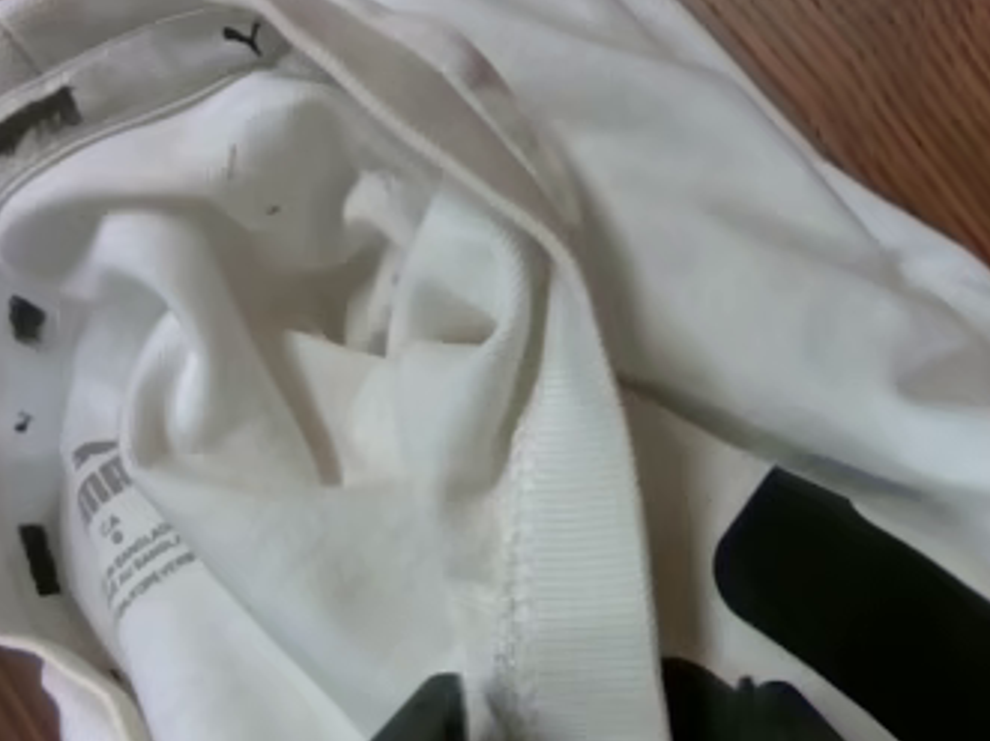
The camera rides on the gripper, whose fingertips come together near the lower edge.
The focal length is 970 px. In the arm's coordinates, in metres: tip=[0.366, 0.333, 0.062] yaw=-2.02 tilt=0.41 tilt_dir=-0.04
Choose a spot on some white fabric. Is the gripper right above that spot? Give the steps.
White fabric: at (351, 246)
Where the gripper would land: (623, 723)
Offset right in the picture ≈ -0.040 m
Offset up in the picture ≈ 0.048 m
Picture right, in the arm's axes = (cos(yaw), sin(yaw)) = (cos(-2.02), sin(-2.02)) = (-0.434, -0.901)
Picture up, in the arm's axes = (-sin(yaw), cos(yaw)) = (0.901, -0.434)
Move = offset right × picture right + offset up × picture up = -0.040 × (-0.434, -0.901) + 0.048 × (0.901, -0.434) = (0.061, 0.015) m
Target = tip + move = (0.366, 0.333) + (0.061, 0.015) = (0.427, 0.348) m
Length of the move = √(0.061² + 0.015²) = 0.063 m
Lined up (within 0.02 m)? 0.063 ≥ 0.02, so no
